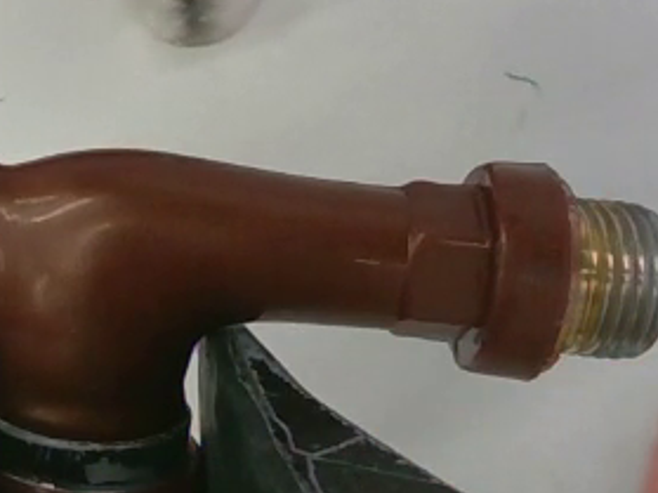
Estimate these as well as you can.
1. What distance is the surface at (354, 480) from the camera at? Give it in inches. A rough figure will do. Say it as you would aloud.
Four inches.
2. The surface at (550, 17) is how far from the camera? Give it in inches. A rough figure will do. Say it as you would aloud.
Twelve inches.
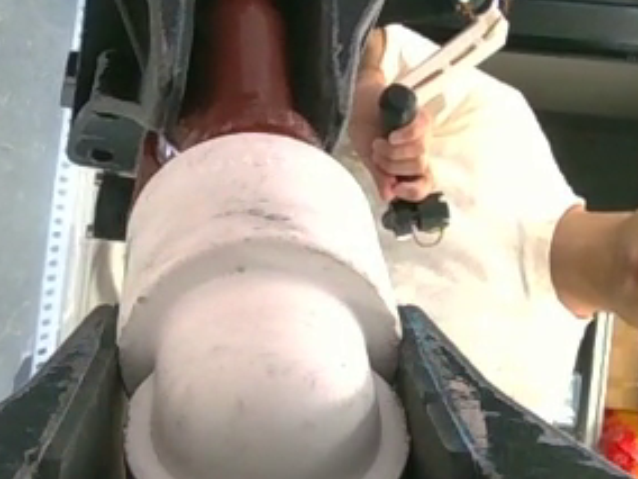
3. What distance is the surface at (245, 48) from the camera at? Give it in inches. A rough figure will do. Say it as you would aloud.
Eight inches.
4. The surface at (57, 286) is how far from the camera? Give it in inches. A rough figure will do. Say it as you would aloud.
Twenty-nine inches.
